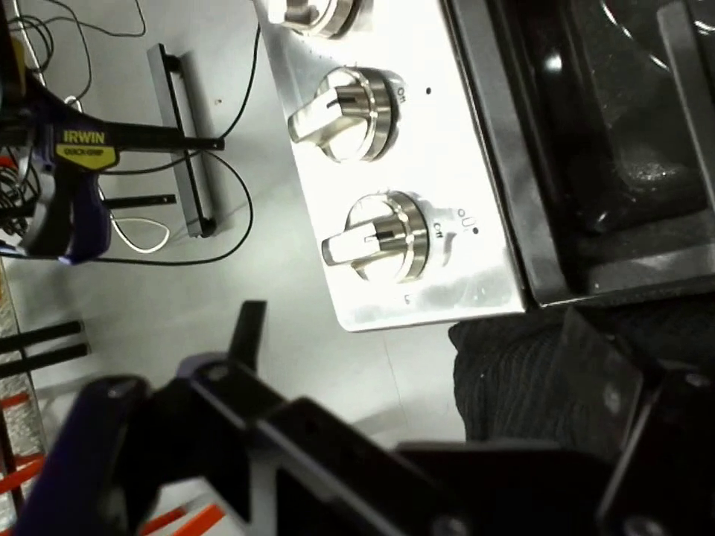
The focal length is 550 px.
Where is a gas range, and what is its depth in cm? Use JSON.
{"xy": [418, 255], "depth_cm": 27.8}
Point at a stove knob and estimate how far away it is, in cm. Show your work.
Pixel: (345, 120)
Edge pixels: (293, 115), (392, 115)
Size in pixels = 392 - 293 = 99 px
Physical size ≈ 5.2 cm
Depth = focal length · physical size / size in pixels = 550 · 5.2 / 99 = 28.9 cm
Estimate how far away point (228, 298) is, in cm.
178.0
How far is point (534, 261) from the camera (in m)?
0.222
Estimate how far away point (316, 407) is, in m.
0.096
